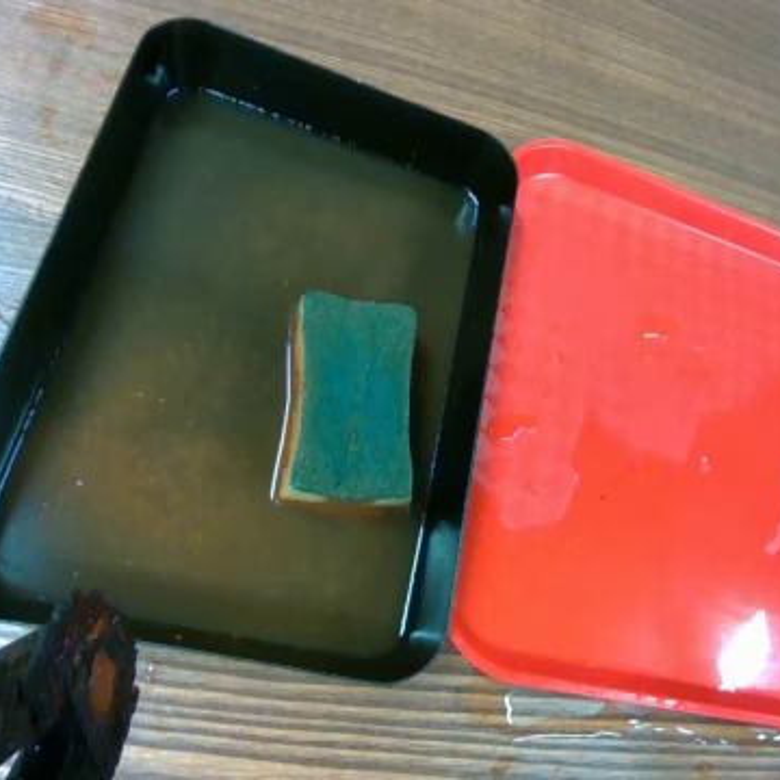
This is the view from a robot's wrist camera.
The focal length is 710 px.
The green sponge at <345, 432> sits 299 millimeters from the camera.
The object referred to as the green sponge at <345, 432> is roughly 91 millimeters long.
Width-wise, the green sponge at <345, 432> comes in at 51 millimeters.
